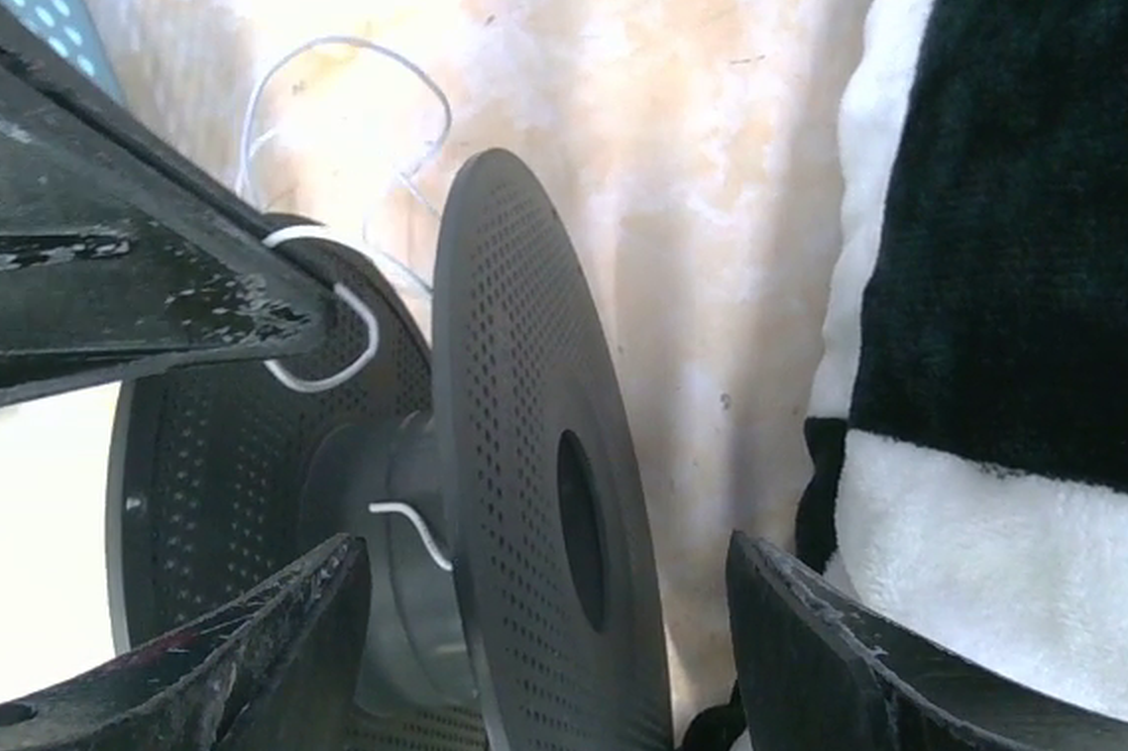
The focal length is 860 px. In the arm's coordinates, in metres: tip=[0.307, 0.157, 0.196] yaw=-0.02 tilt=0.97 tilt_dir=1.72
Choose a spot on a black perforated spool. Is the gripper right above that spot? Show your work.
Black perforated spool: pixel (554, 565)
Where the gripper would land: (655, 528)
Offset right in the picture ≈ -0.006 m
Offset up in the picture ≈ -0.005 m
Picture right, in the arm's axes = (cos(yaw), sin(yaw)) = (cos(-0.02), sin(-0.02)) = (1.000, -0.020)
Picture up, in the arm's axes = (-sin(yaw), cos(yaw)) = (0.020, 1.000)
Move = offset right · picture right + offset up · picture up = -0.006 · (1.000, -0.020) + (-0.005) · (0.020, 1.000) = (-0.006, -0.005) m
Target = tip + move = (0.307, 0.157) + (-0.006, -0.005) = (0.301, 0.152) m
Length of the move = √((-0.006)² + (-0.005)²) = 0.008 m
Lined up (within 0.02 m)? 0.008 < 0.02, so yes
